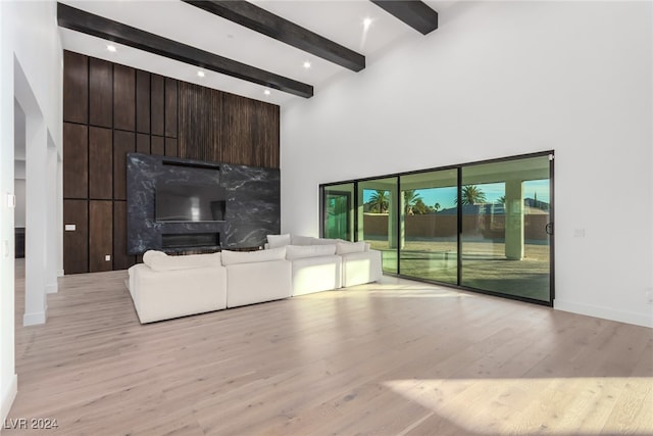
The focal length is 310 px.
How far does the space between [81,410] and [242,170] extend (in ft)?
26.1

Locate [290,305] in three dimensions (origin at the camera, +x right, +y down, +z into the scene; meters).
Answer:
(-0.52, 1.25, 4.38)

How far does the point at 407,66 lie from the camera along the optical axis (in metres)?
6.21

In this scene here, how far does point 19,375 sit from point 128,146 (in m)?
6.43

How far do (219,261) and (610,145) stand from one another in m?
5.18

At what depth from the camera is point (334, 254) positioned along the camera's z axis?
18.1 ft

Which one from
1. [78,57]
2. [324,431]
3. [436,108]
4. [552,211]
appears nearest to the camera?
[324,431]

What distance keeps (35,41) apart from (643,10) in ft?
22.5

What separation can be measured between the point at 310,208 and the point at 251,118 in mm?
3491

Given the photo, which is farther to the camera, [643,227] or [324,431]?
[643,227]

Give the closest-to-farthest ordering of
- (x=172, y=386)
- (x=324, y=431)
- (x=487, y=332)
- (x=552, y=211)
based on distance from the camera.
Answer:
(x=324, y=431), (x=172, y=386), (x=487, y=332), (x=552, y=211)

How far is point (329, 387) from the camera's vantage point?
2.26 m

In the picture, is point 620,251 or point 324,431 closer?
point 324,431

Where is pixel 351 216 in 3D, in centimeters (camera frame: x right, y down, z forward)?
(64, -3, 780)

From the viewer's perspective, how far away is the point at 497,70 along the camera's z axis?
4828 mm

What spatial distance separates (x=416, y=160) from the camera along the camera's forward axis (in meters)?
6.05

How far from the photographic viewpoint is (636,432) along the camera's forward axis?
1805mm

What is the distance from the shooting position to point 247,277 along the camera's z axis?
14.2 ft

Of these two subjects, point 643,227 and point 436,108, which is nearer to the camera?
point 643,227

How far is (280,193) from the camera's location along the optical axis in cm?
1019

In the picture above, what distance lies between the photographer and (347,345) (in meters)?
3.00

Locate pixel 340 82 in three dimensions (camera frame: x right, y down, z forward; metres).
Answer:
(0.36, -3.51, 7.94)

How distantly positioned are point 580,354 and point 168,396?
11.4 feet
